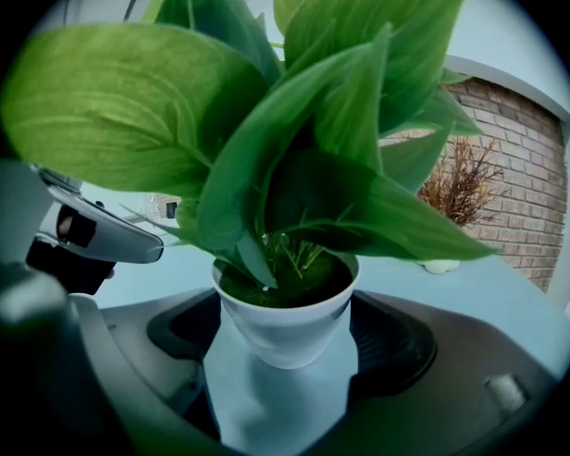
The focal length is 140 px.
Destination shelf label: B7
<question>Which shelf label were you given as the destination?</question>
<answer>The destination shelf label is B7.</answer>
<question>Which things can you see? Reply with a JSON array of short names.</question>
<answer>["green leafy plant", "white pot", "brown dry-looking plant", "brick wall", "grey and black device", "gripper jaws"]</answer>
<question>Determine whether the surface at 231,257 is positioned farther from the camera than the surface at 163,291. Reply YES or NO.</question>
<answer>NO.</answer>
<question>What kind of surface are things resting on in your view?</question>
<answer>They are resting on a smooth, pale bluish surface.</answer>
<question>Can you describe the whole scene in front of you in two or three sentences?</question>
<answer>A leafy green plant in a white pot stands between the two dark jaws of my gripper, on a pale bluish surface. Behind it to the right is a brown, dry-looking plant in front of a brick wall. On the left there is a grey and black device that I can't identify for sure.</answer>
